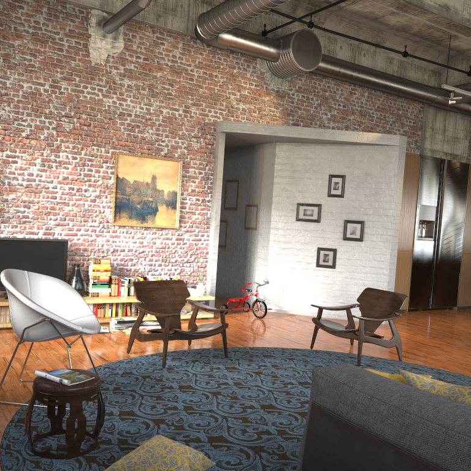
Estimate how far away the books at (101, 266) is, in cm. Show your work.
Edge pixels: (94, 266), (110, 266)
True span ≈ 23.5 cm
Span in the image = 110 - 94 = 16 px
Focal length ≈ 540 px
Distance from the camera = focal length · true span / span in the image = 540 · 23.5 / 16 = 793.1 cm
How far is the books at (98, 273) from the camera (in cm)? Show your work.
Edge pixels: (88, 272), (110, 272)
True span ≈ 30.7 cm
Span in the image = 110 - 88 = 22 px
Distance from the camera = focal length · true span / span in the image = 540 · 30.7 / 22 = 753.5 cm
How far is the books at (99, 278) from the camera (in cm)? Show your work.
Edge pixels: (90, 278), (109, 278)
True span ≈ 27.5 cm
Span in the image = 109 - 90 = 19 px
Distance from the camera = focal length · true span / span in the image = 540 · 27.5 / 19 = 781.6 cm
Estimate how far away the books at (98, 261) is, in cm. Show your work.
Edge pixels: (89, 261), (111, 261)
True span ≈ 30.6 cm
Span in the image = 111 - 89 = 22 px
Distance from the camera = focal length · true span / span in the image = 540 · 30.6 / 22 = 751.1 cm
